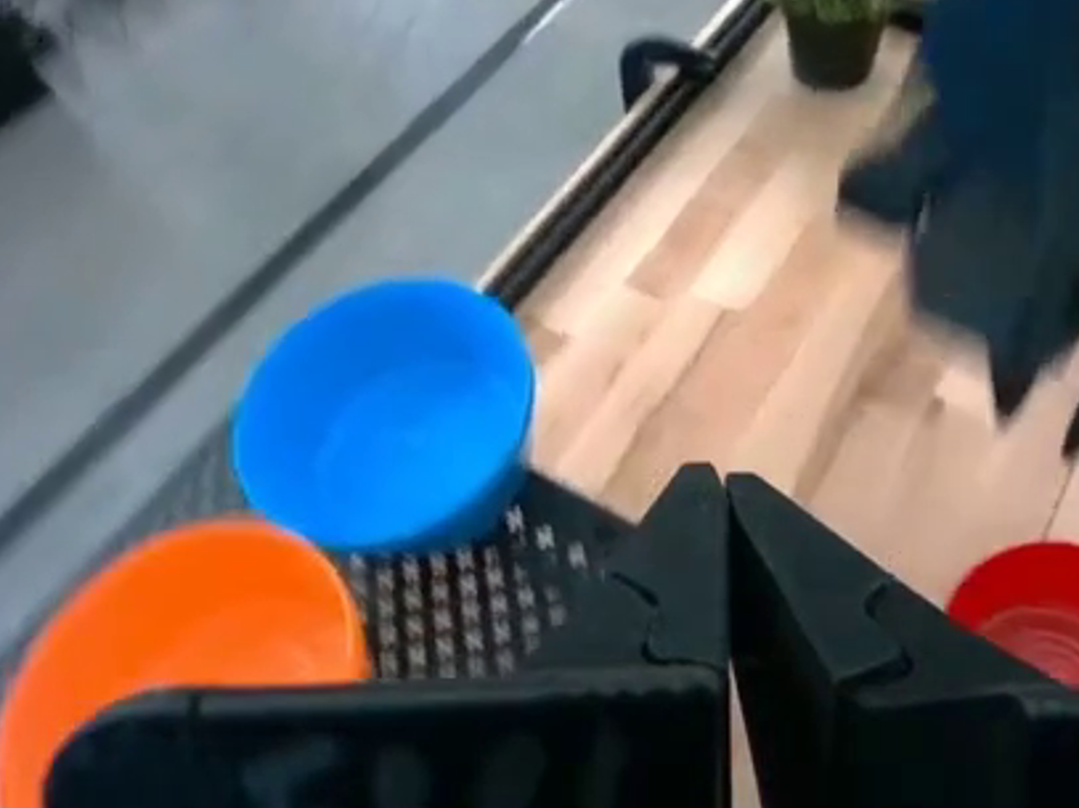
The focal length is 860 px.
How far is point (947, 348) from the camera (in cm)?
53.5
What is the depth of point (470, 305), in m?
0.362
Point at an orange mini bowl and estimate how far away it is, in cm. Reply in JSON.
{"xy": [218, 610], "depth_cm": 31.7}
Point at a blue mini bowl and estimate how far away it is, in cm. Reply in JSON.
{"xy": [391, 388], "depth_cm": 38.3}
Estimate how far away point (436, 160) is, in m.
1.989
